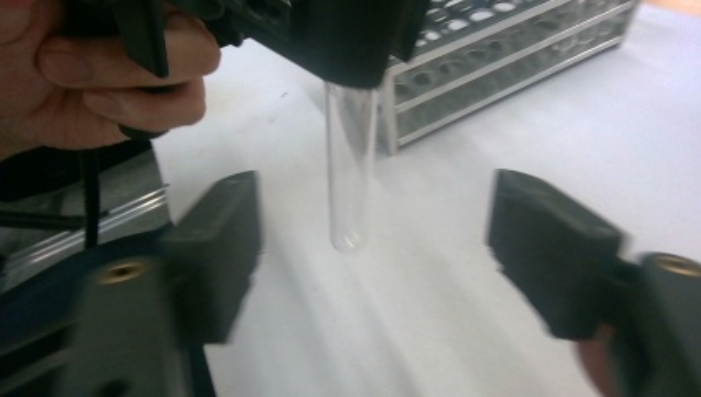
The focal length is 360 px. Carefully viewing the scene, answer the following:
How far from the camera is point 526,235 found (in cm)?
8.3

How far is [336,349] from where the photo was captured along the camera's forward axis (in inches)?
7.37

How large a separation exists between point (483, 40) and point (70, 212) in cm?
143.0

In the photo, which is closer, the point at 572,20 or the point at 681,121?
the point at 681,121

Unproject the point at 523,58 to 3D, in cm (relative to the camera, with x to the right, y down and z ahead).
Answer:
(13.6, -11.0, 28.1)

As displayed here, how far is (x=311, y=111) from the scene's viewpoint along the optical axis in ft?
1.07

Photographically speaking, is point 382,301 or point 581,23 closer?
point 382,301

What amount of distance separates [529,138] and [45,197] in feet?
5.25

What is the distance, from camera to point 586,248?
0.07 meters

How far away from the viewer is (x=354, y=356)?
0.18 m

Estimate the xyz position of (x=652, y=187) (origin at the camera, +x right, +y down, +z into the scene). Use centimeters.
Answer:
(18.8, -0.6, 22.1)

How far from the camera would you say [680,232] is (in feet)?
0.66

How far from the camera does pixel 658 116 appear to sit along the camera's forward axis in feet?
0.85

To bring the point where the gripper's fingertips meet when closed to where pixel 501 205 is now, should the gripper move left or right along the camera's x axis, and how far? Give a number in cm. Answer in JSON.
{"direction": "right", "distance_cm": 3.0}

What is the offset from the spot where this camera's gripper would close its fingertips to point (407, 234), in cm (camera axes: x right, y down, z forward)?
(2.7, 1.6, 11.4)

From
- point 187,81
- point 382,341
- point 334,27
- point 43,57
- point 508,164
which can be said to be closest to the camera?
point 334,27

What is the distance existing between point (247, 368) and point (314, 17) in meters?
0.18

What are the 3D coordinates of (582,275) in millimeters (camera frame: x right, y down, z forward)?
(45, 15, 68)

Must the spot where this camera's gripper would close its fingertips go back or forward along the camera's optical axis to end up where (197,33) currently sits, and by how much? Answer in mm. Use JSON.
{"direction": "forward", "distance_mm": 33}

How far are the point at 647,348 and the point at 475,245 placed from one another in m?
0.16

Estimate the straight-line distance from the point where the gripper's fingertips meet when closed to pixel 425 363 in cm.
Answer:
10.2

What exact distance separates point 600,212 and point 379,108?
15.3 cm

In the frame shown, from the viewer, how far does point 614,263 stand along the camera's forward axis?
6.6cm

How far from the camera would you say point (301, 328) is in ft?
0.65

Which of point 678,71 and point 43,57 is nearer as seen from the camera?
point 43,57

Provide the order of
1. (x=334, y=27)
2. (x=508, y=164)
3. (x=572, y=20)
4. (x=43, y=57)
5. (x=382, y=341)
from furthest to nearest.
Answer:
(x=572, y=20) > (x=508, y=164) > (x=382, y=341) > (x=43, y=57) > (x=334, y=27)

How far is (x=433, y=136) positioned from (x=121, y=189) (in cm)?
139.3
